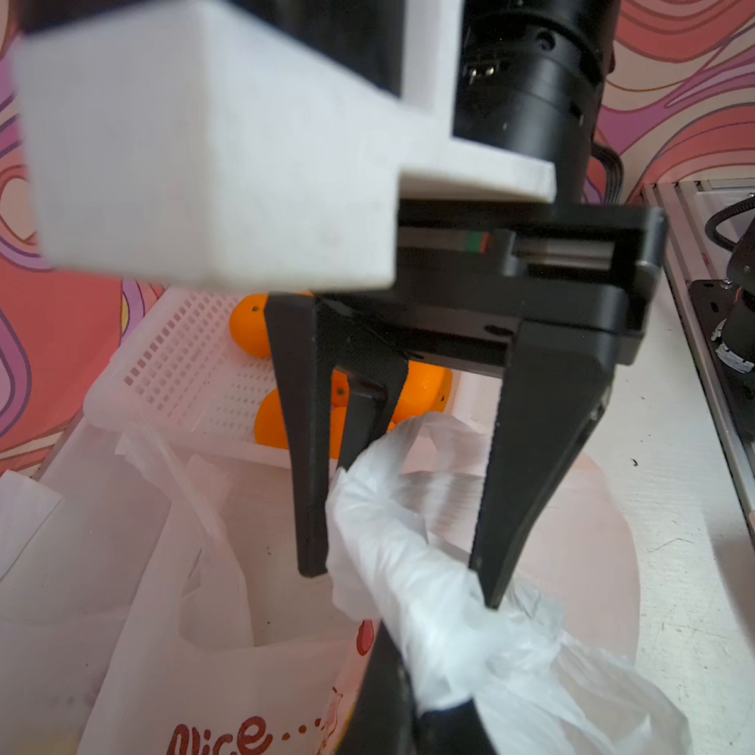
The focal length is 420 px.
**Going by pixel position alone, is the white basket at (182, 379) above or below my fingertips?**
Above

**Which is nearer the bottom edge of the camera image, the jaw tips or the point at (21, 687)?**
The point at (21, 687)

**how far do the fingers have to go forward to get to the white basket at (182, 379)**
350 millimetres

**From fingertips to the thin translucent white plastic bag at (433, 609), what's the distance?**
14 millimetres

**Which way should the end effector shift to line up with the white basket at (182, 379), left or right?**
Left

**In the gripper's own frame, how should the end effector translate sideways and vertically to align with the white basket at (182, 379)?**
Left: 250 millimetres and down: 130 millimetres

